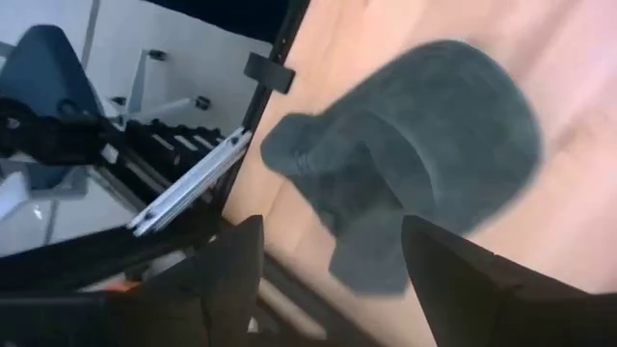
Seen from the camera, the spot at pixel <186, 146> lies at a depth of forty-six centimetres.
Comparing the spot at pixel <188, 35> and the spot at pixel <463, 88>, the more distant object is the spot at pixel <188, 35>.
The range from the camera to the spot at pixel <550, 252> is twenty-four centimetres.
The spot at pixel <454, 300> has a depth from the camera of eight centimetres.
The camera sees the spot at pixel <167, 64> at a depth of one hundred thirty centimetres.
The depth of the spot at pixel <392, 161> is twenty-four centimetres.
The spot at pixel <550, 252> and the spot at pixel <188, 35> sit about one hundred thirty-four centimetres from each other.
